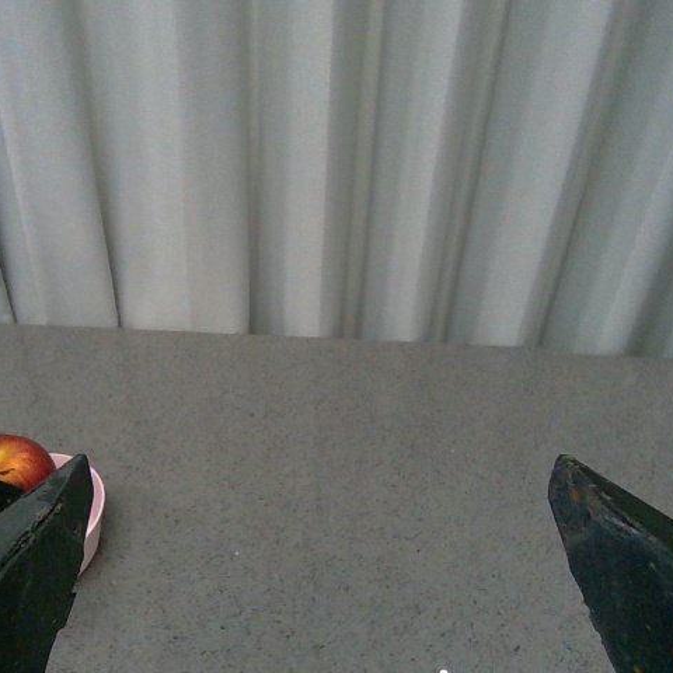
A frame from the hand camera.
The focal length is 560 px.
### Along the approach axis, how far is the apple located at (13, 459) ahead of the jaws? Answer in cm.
Approximately 21.6 centimeters

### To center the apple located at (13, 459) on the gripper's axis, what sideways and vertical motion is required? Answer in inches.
Left 7.2 inches and down 7.5 inches

